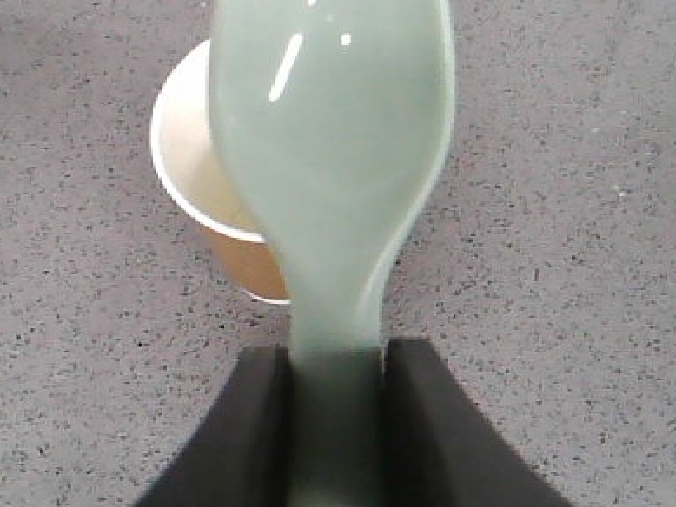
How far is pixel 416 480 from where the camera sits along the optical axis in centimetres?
9.3

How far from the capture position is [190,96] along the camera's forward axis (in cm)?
32.0

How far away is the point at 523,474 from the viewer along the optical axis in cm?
8.6

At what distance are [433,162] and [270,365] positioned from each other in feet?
0.157

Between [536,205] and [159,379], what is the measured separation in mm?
205

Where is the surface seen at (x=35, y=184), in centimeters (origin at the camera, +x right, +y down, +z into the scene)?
(-15.6, -3.6, 44.1)

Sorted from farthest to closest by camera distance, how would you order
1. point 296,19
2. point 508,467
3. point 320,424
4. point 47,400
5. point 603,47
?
point 603,47 > point 47,400 > point 296,19 > point 320,424 > point 508,467

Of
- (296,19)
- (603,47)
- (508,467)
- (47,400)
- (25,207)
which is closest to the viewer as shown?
(508,467)

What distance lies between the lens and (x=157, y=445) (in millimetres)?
397

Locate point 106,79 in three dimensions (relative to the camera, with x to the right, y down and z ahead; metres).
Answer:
(-0.127, -0.096, 0.465)

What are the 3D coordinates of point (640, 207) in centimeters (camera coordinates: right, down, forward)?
(15.4, -2.4, 44.0)

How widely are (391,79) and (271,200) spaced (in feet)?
0.093

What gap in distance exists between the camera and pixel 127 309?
1.373 ft

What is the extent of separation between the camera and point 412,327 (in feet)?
1.360

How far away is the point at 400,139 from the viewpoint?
0.139 m

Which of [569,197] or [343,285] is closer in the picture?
[343,285]

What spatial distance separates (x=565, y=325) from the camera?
41.7 centimetres

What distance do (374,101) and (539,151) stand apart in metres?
0.328

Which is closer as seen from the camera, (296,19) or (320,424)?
(320,424)

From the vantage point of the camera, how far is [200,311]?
419 mm

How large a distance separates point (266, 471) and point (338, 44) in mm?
76

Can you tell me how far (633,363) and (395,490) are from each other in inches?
13.05

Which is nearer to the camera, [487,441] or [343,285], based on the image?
[487,441]
